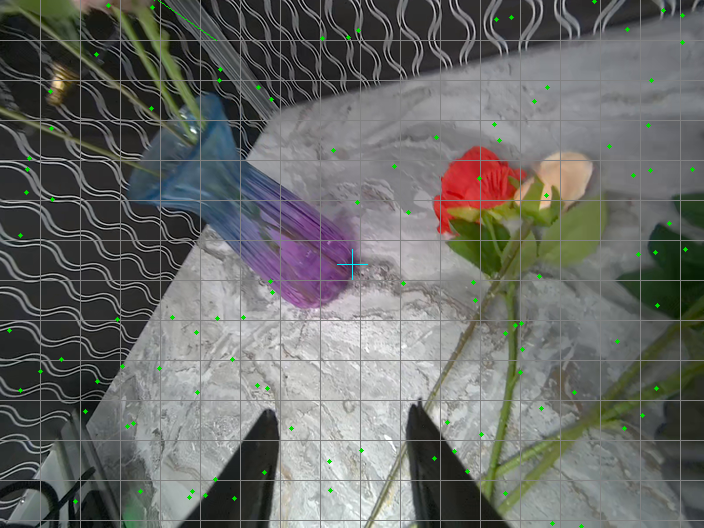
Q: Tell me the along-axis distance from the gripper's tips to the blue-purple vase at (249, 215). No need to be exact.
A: 19 cm.
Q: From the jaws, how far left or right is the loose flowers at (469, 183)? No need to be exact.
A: 12 cm to the right.
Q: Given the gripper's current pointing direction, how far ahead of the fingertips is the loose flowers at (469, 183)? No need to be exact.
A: 21 cm.
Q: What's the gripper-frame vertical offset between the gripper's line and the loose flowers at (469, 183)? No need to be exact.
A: 2 cm up.
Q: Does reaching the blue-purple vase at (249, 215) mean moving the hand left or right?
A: Left.
